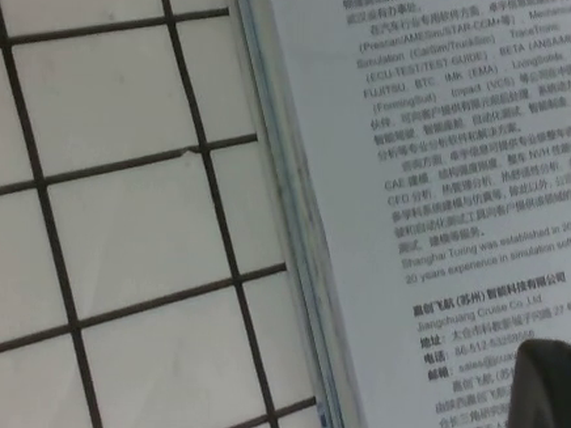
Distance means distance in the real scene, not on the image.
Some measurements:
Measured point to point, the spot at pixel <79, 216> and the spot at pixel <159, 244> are 2.5 centimetres apart.
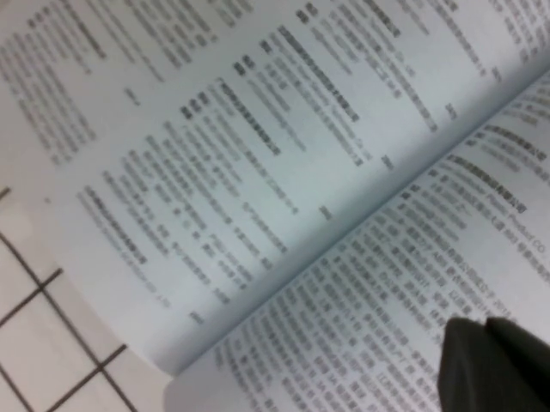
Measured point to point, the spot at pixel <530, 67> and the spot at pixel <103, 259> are 22.4 centimetres apart.
